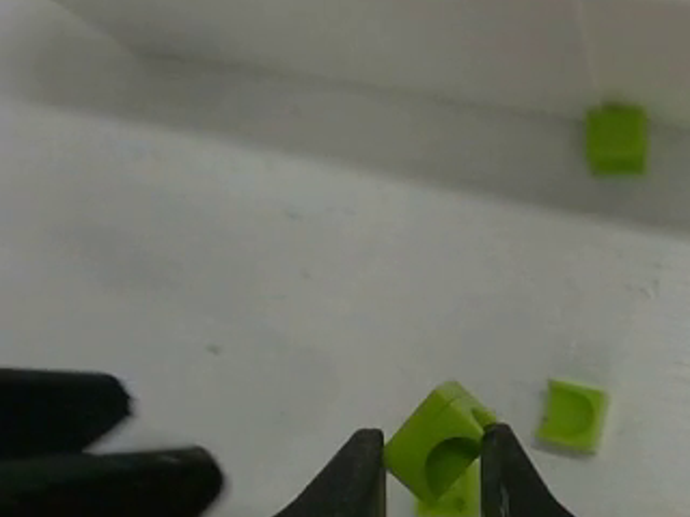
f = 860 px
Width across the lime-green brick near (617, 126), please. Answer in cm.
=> 1.6 cm
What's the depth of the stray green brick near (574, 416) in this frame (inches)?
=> 8.9 in
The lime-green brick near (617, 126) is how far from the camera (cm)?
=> 23.1 cm
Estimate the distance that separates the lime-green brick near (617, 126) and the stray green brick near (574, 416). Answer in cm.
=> 7.9 cm
